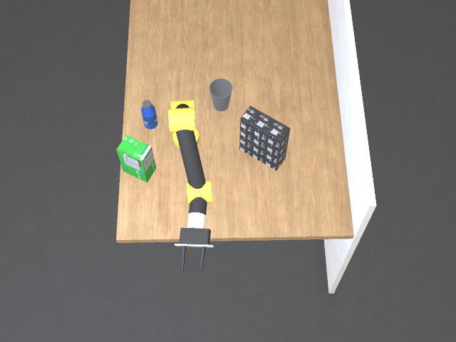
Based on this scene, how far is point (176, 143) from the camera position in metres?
2.283

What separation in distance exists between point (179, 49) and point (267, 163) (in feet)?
1.910

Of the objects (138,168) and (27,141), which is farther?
(27,141)

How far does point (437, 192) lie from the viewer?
2.908 metres

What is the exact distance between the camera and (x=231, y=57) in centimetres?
248.1

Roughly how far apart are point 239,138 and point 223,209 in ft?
0.904

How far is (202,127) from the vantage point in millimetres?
2344

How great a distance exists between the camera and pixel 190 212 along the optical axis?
79.85 inches

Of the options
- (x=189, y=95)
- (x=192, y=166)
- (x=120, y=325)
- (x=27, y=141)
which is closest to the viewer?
(x=192, y=166)

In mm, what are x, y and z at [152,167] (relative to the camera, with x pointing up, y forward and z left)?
(11, 2227, 253)

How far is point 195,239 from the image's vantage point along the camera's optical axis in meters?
2.003

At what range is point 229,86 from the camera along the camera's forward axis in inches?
91.18

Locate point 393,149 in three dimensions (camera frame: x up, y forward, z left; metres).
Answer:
(0.094, 3.002, -0.744)

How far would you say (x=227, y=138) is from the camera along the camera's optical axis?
232.4 cm

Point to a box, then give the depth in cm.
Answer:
[263, 137], 213.2 cm

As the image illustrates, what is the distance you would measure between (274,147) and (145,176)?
436 millimetres

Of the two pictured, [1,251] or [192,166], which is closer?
[192,166]

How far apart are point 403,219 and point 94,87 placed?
5.028 ft
